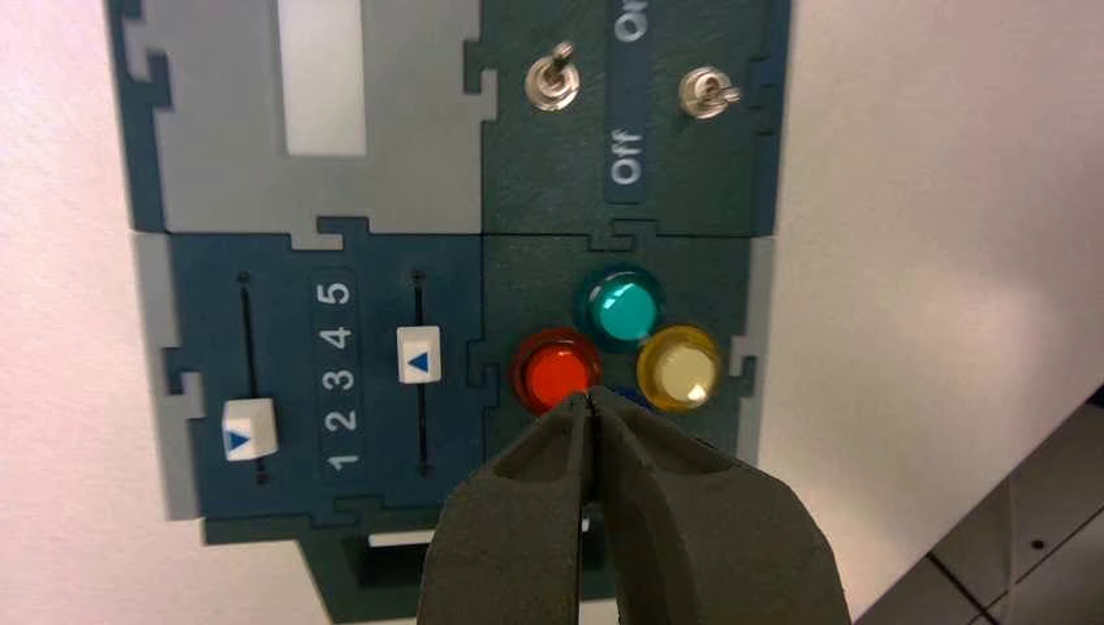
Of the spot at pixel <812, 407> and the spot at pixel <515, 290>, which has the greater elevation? spot at pixel <515, 290>
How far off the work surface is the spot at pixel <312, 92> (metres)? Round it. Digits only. 0.09
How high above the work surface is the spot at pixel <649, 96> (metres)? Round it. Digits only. 0.09
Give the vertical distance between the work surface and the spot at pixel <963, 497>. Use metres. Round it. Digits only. 0.00
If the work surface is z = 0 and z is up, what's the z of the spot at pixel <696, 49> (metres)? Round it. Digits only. 0.09
